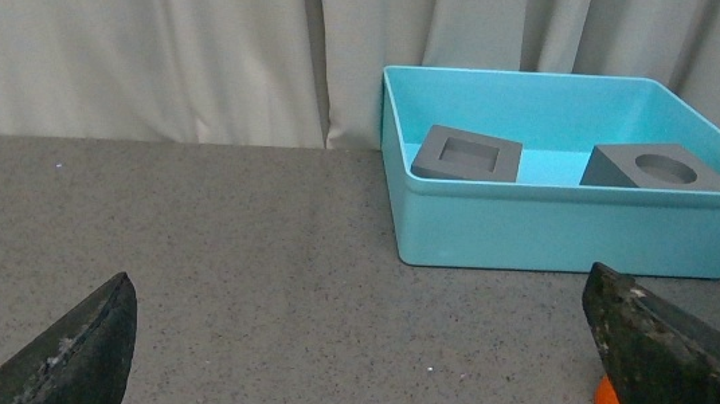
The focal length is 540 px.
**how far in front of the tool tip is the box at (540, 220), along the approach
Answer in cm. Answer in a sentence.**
The box at (540, 220) is 29.3 cm ahead.

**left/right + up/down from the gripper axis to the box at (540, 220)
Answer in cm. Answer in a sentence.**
You'd move 18.9 cm right and 18.0 cm down.

